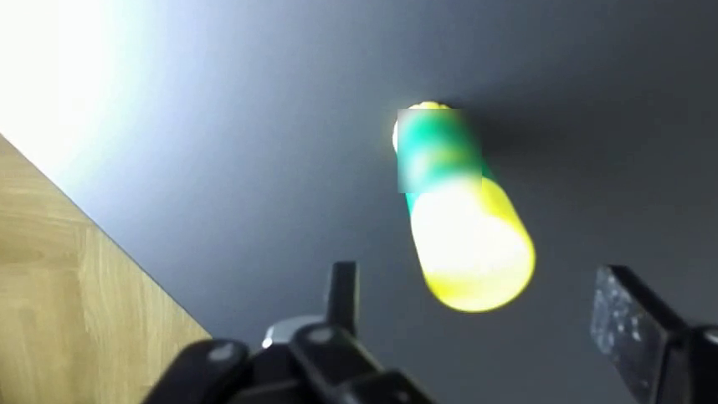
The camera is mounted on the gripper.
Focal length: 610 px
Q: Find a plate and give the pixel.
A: no plate visible
